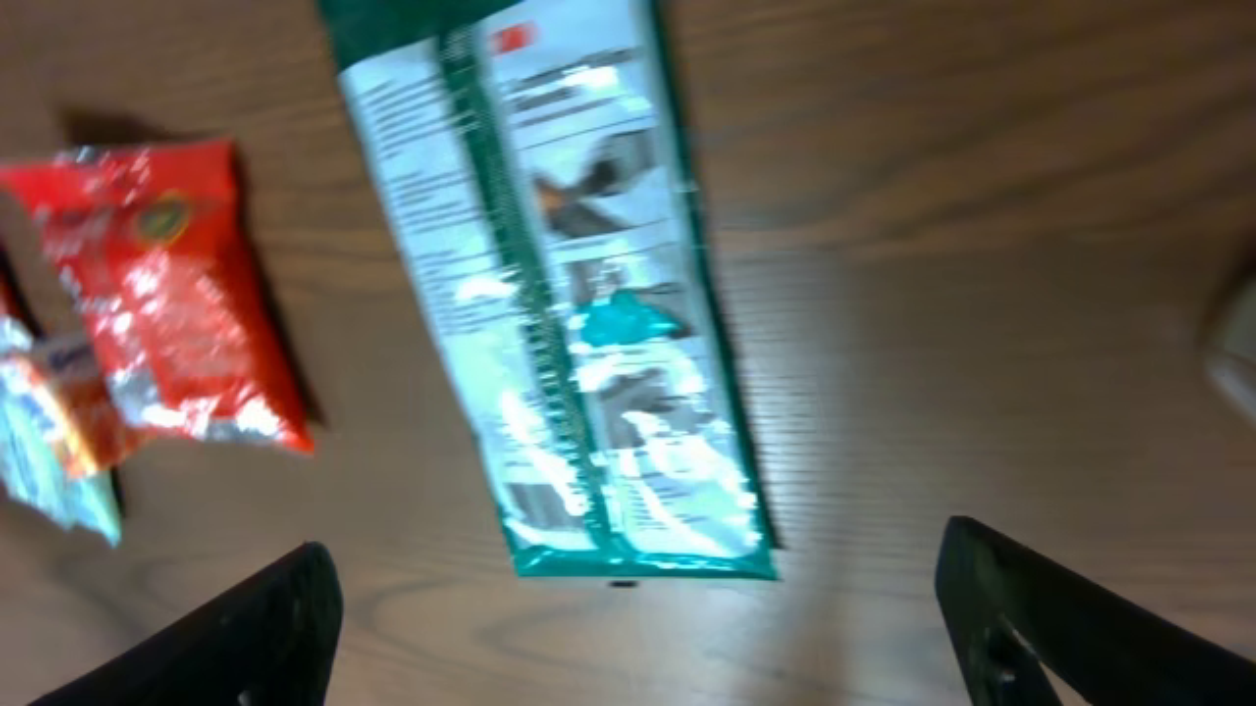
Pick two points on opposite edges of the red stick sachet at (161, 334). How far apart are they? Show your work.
Real size ≈ 14.7 cm
Opposite edges: (111, 147), (190, 439)
Size in pixels = √((190 − 111)² + (439 − 147)²) = 302 px
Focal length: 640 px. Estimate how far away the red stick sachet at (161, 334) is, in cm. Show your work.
Depth = focal length × real size ÷ size in pixels = 640 × 14.7 ÷ 302 = 31.2 cm
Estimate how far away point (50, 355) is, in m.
0.337
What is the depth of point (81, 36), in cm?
29.5
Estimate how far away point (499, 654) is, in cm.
39.5
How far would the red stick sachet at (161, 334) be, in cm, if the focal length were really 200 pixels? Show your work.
Depth = focal length × real size ÷ size in pixels = 200 × 14.7 ÷ 302 = 9.7 cm
